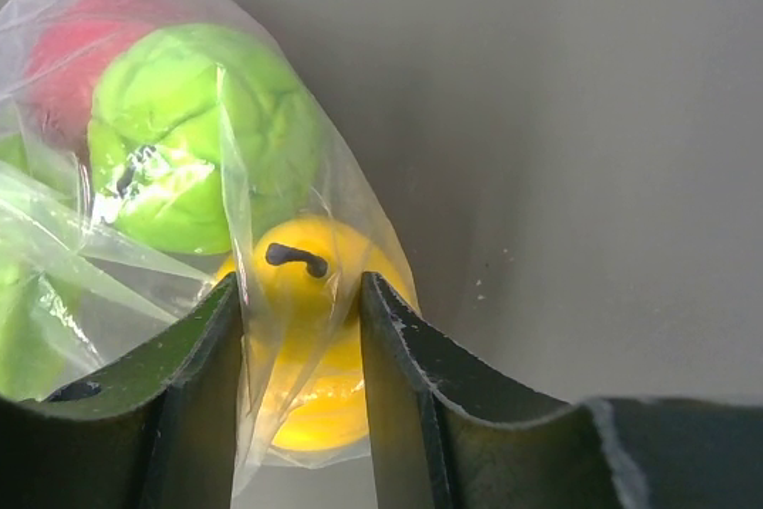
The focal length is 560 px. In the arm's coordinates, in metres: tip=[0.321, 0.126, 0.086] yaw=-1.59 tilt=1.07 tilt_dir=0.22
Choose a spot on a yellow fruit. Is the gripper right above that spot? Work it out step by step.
Yellow fruit: at (309, 354)
Going straight down, the gripper lands at: (305, 285)
Gap right in the picture: about -0.001 m
Gap up in the picture: about -0.018 m
Picture right, in the arm's axes = (cos(yaw), sin(yaw)) = (cos(-1.59), sin(-1.59)) = (-0.019, -1.000)
Picture up, in the arm's axes = (-sin(yaw), cos(yaw)) = (1.000, -0.019)
Move = gap right * picture right + gap up * picture up = -0.001 * (-0.019, -1.000) + (-0.018) * (1.000, -0.019) = (-0.018, 0.001) m
Goal = tip + move = (0.321, 0.126) + (-0.018, 0.001) = (0.303, 0.127) m
Distance to move = sqrt((-0.018)^2 + 0.001^2) = 0.018 m
Lined up (within 0.02 m)? 0.018 < 0.02, so yes
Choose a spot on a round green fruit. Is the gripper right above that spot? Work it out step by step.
Round green fruit: at (199, 134)
Going straight down, the gripper lands at: (305, 285)
Gap right in the picture: about -0.028 m
Gap up in the picture: about 0.041 m
Picture right, in the arm's axes = (cos(yaw), sin(yaw)) = (cos(-1.59), sin(-1.59)) = (-0.019, -1.000)
Picture up, in the arm's axes = (-sin(yaw), cos(yaw)) = (1.000, -0.019)
Move = gap right * picture right + gap up * picture up = -0.028 * (-0.019, -1.000) + 0.041 * (1.000, -0.019) = (0.042, 0.027) m
Goal = tip + move = (0.321, 0.126) + (0.042, 0.027) = (0.363, 0.153) m
Distance to move = sqrt(0.042^2 + 0.027^2) = 0.050 m
Lined up (within 0.02 m)? 0.050 >= 0.02, so no
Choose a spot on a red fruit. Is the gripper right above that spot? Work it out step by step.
Red fruit: at (71, 56)
Going straight down, the gripper lands at: (305, 285)
Gap right in the picture: about -0.100 m
Gap up in the picture: about 0.084 m
Picture right, in the arm's axes = (cos(yaw), sin(yaw)) = (cos(-1.59), sin(-1.59)) = (-0.019, -1.000)
Picture up, in the arm's axes = (-sin(yaw), cos(yaw)) = (1.000, -0.019)
Move = gap right * picture right + gap up * picture up = -0.100 * (-0.019, -1.000) + 0.084 * (1.000, -0.019) = (0.086, 0.098) m
Goal = tip + move = (0.321, 0.126) + (0.086, 0.098) = (0.407, 0.224) m
Distance to move = sqrt(0.086^2 + 0.098^2) = 0.130 m
Lined up (within 0.02 m)? 0.130 >= 0.02, so no
